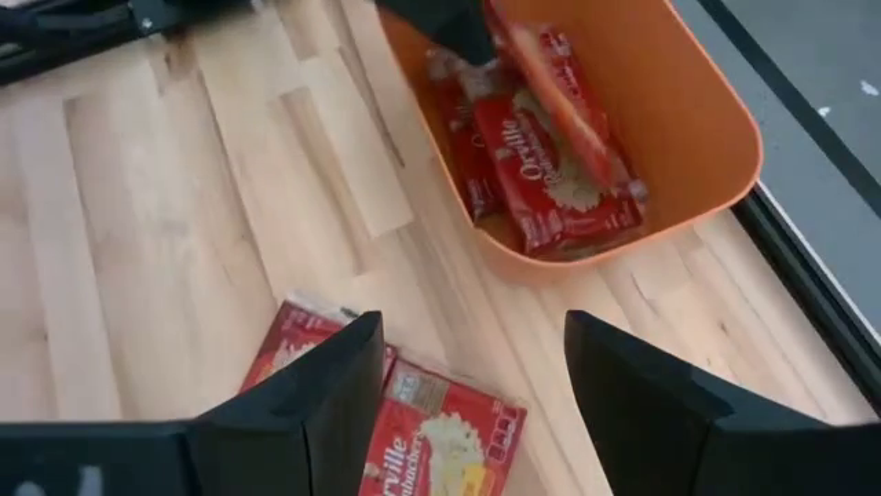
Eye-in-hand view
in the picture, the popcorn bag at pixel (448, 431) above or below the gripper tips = Below.
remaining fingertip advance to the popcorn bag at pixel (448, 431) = 16.4 centimeters.
